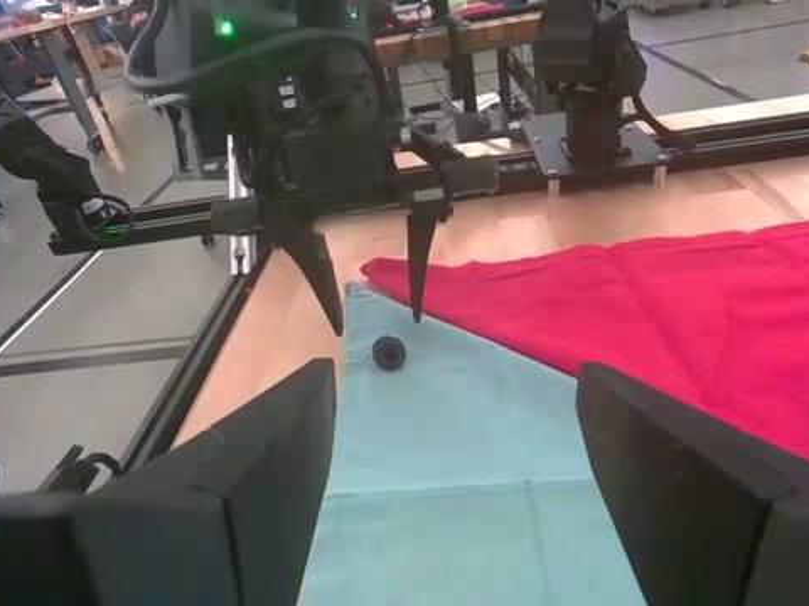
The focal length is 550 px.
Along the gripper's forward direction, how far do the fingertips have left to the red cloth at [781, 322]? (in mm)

It's 226 millimetres.

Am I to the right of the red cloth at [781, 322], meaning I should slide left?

Nope.

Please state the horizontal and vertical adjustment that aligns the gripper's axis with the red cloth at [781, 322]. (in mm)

It's 226 millimetres right and 80 millimetres down.

